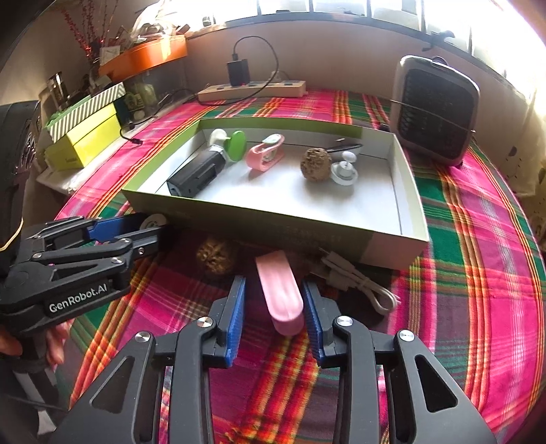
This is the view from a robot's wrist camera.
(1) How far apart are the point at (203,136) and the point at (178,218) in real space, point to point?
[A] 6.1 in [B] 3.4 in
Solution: A
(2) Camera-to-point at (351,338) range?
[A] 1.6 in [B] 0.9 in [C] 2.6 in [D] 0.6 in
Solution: C
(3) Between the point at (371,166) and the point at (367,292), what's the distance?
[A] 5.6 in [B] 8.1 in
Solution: A
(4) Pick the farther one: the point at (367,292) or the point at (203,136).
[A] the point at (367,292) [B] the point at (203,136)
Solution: B
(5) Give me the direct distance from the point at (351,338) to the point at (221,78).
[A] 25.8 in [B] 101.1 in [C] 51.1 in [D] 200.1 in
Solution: A
